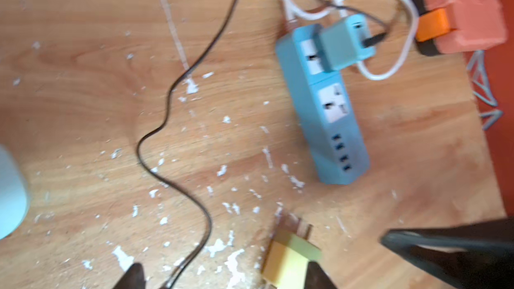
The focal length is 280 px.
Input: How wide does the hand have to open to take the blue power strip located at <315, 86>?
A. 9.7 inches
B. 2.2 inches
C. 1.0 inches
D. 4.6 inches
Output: B.
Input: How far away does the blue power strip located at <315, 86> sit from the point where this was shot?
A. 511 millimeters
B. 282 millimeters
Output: B.
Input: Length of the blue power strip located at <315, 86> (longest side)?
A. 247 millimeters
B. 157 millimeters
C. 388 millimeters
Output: B.
